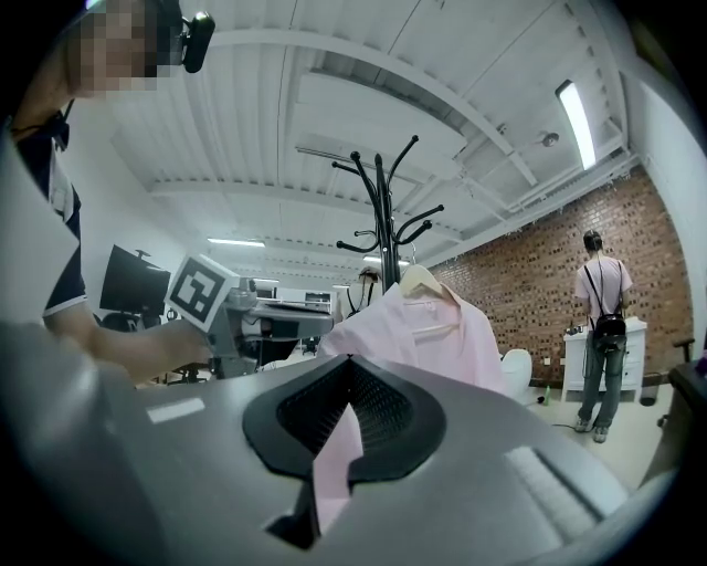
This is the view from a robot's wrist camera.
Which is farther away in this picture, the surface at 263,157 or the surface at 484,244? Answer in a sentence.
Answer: The surface at 484,244 lies farther out.
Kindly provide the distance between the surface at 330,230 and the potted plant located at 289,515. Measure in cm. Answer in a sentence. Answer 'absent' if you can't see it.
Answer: absent
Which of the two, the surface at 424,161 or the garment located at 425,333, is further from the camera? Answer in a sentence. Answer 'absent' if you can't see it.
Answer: That's the surface at 424,161.
